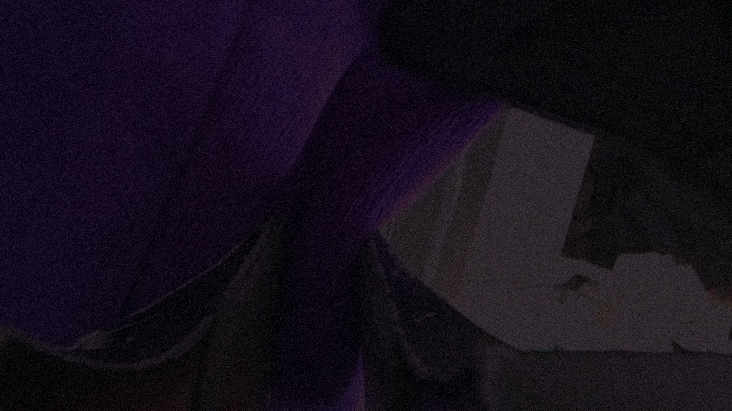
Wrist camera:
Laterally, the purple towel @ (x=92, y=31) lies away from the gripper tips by 3.9 centimeters to the left.
